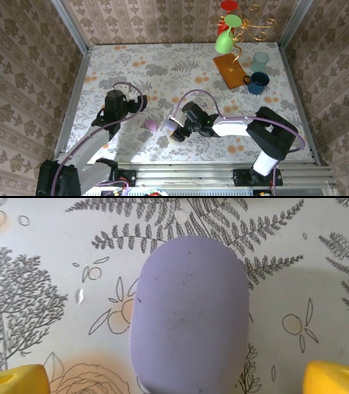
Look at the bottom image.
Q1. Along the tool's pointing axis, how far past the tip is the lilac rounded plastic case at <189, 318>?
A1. 0.4 inches.

